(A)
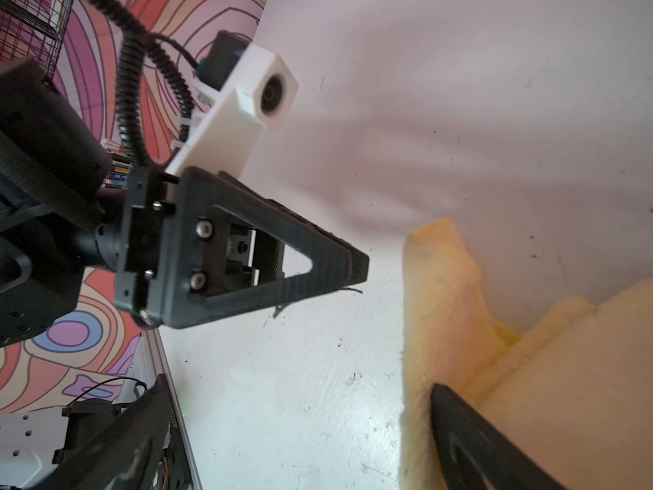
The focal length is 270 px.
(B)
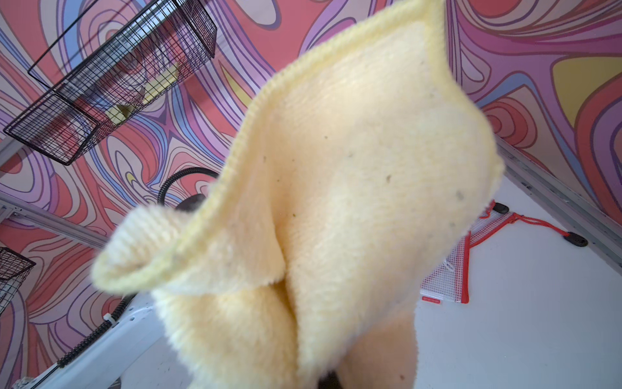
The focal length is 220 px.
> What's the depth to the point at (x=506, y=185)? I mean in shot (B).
0.407 m
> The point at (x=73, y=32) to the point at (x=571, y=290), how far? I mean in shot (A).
0.681 m
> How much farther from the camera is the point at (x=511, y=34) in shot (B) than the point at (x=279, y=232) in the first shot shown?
0.212 m
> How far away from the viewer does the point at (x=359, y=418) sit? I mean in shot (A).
0.215 m
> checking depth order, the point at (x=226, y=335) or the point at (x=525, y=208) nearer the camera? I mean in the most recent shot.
the point at (x=226, y=335)
